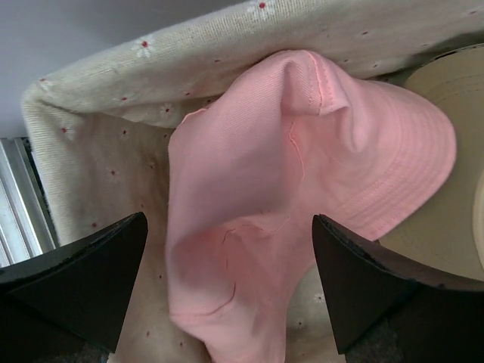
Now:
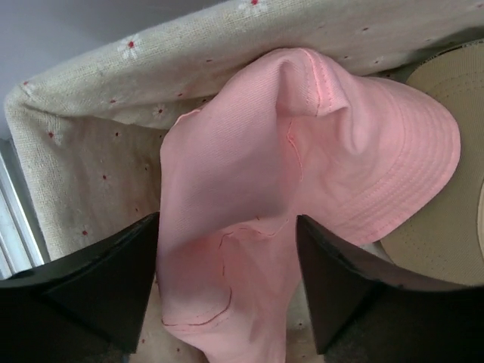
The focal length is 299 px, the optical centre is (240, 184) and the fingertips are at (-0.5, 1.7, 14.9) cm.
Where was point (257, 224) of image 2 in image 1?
[261, 219]
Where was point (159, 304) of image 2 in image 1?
[163, 297]
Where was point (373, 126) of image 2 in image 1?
[373, 127]
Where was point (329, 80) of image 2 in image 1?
[330, 81]
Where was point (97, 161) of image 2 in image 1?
[106, 157]
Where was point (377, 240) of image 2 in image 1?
[376, 240]
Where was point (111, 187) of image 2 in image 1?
[119, 183]
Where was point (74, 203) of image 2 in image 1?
[84, 196]
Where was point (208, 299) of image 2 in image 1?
[213, 290]
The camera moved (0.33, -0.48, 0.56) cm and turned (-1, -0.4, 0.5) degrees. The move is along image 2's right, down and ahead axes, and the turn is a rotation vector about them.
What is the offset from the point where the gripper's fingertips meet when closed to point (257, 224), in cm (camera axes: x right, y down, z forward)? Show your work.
Same point in image 1: (261, 219)
Lens distortion: small
Without the rotation = (261, 219) rotated by (1, 0.4, -0.5) degrees = (263, 214)
Parallax in y = 214 - 224 = -10 px
Pixels from centre = 214 - 184 = 30 px
Depth = (focal length * move down - pixels from centre * move ahead) / parallax = (299 * (-0.48) - 30 * 0.56) / (-10) = (-143.52 - 16.8) / (-10) = -160.32 / (-10) = 16.0 cm
Right of the camera = (x - centre x) * depth / focal length = (257 - 240) * 16.0 / 299 = 0.9 cm
Down from the camera = (y - centre y) * depth / focal length = (224 - 184) * 16.0 / 299 = 2.1 cm
Offset = (right, down, depth) - fingertips = (0.9, 2.1, 16.0) - (-0.5, 1.7, 14.9) = (1.4, 0.4, 1.1) cm
Between the fingers? maybe
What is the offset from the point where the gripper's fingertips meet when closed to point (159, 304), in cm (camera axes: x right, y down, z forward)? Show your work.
Same point in image 1: (163, 297)
Lens distortion: small, but there's too little parallax to triangulate reliably
Depth ~ 17.1 cm
Right of the camera = (x - centre x) * depth / focal length = (159 - 240) * 17.1 / 299 = -4.6 cm
Down from the camera = (y - centre y) * depth / focal length = (304 - 184) * 17.1 / 299 = 6.9 cm
Offset = (right, down, depth) - fingertips = (-4.6, 6.9, 17.1) - (-0.5, 1.7, 14.9) = (-4.1, 5.2, 2.2) cm
Between the fingers? no
